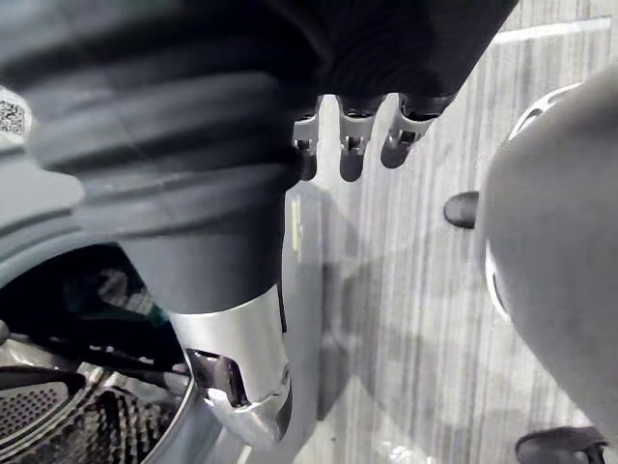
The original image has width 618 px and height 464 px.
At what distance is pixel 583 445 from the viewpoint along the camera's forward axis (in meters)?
0.409

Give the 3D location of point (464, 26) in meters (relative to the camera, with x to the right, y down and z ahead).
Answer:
(0.037, -0.049, 0.066)

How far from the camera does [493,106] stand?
1.638ft

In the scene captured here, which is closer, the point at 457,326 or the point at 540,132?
the point at 540,132

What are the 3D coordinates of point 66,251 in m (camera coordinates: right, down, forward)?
(-0.182, 0.007, 0.222)

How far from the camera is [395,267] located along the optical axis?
1.927ft

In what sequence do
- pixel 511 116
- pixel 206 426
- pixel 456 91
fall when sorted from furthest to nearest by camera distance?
1. pixel 511 116
2. pixel 206 426
3. pixel 456 91

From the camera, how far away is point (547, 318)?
0.381ft

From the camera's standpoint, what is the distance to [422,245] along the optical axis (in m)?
0.561

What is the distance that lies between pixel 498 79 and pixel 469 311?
1.334ft

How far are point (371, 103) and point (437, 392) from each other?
1.937 feet

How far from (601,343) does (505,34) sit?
611 millimetres

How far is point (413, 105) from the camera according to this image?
11.4 centimetres

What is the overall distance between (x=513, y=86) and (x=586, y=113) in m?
0.513

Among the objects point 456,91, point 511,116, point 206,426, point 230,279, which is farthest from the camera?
point 511,116

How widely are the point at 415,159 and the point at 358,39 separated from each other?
0.559m

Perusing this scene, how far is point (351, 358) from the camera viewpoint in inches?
25.09

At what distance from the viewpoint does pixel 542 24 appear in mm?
471

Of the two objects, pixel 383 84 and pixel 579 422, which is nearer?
pixel 383 84

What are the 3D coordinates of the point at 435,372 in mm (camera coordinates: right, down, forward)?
(251, 246, 550)

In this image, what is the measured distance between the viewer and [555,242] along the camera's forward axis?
110 mm

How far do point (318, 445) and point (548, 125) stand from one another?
2.467ft

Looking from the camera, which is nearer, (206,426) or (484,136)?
(206,426)
